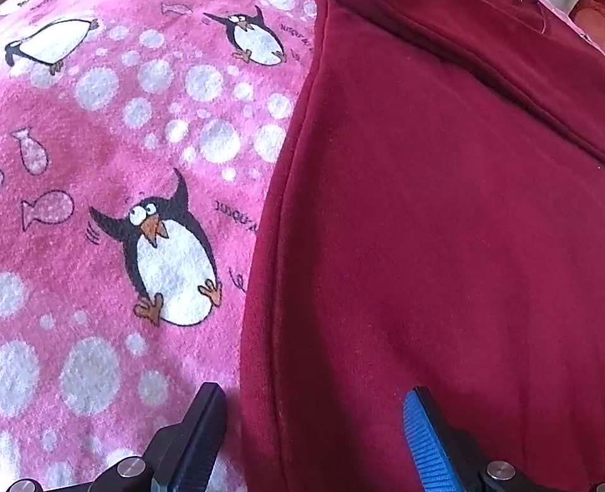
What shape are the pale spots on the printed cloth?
Round
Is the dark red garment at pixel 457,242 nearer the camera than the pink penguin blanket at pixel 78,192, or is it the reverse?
the pink penguin blanket
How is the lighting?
The light is fairly bright and soft, with the upper left looking brightest.
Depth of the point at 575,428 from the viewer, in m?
around 0.144 m
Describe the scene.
A dark red piece of fabric, possibly a garment, lies on a pink cloth printed with cartoon penguins, fish and pale spots. Two dark gripper fingers, one showing a blue ridged inner face, reach in from the bottom edge.
